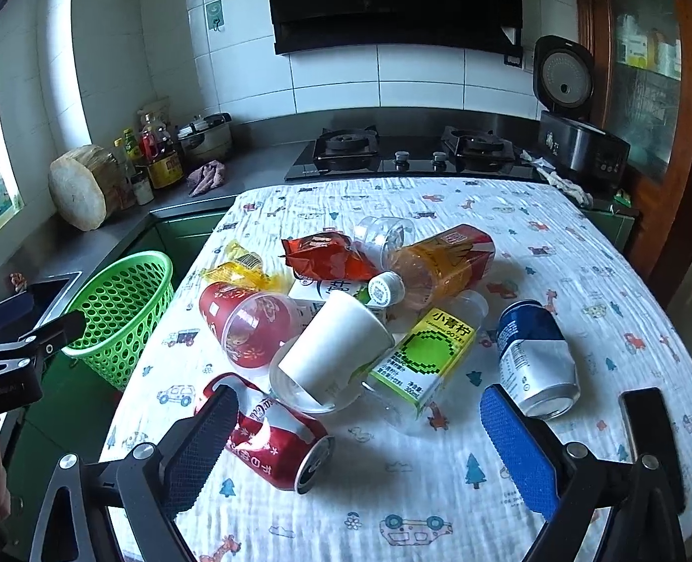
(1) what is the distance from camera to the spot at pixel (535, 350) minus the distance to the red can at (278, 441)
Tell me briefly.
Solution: Roughly 4.0 cm.
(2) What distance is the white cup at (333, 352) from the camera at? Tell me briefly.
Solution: Around 24.0 cm.
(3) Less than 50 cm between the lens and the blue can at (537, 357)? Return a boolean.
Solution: true
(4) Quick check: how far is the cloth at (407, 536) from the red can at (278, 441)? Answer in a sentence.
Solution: They're about 12.5 cm apart.
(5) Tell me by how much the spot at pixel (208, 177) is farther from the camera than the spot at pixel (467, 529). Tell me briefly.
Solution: 66.8 cm.
